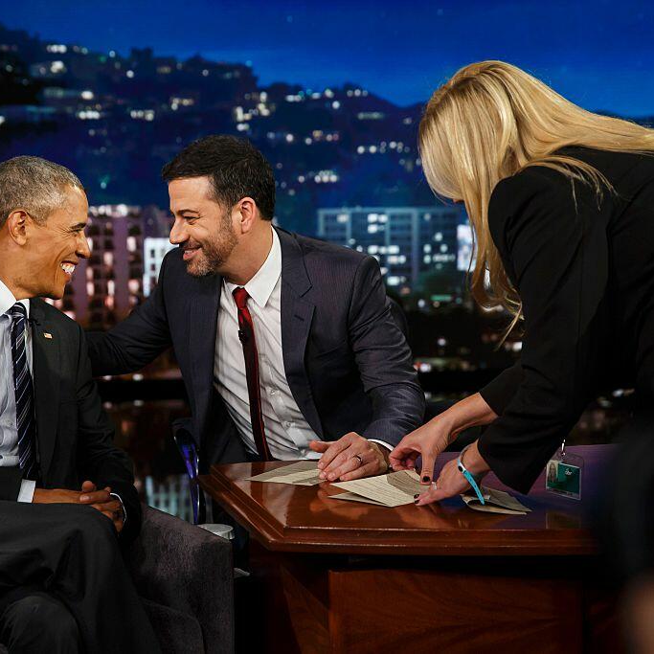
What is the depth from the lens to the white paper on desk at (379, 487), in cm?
203.5
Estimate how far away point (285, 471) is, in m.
2.230
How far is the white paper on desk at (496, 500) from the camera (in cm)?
188.1
